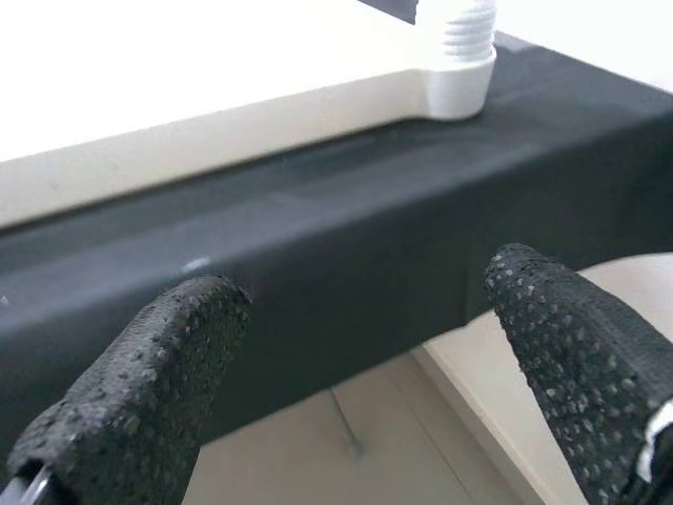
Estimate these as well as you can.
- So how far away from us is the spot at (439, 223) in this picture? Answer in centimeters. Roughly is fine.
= 21
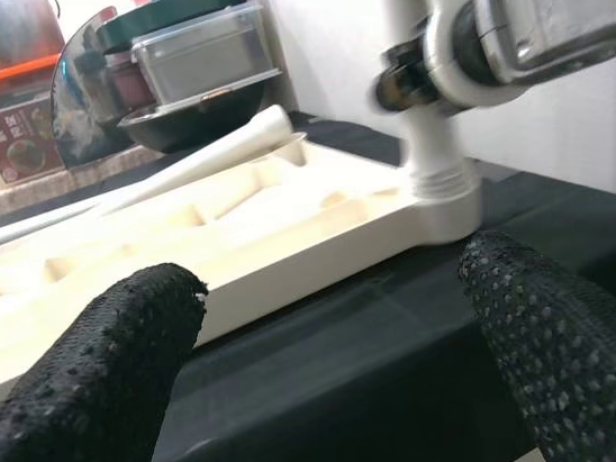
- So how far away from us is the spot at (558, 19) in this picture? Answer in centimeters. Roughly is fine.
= 17
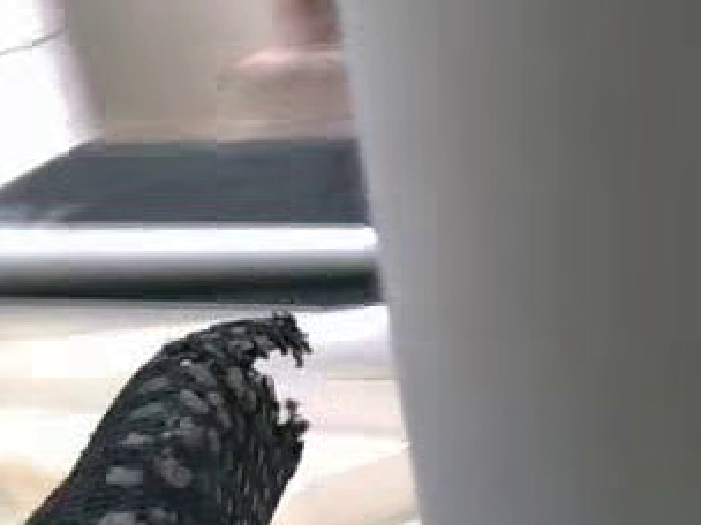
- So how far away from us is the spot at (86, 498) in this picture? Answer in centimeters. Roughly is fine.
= 7
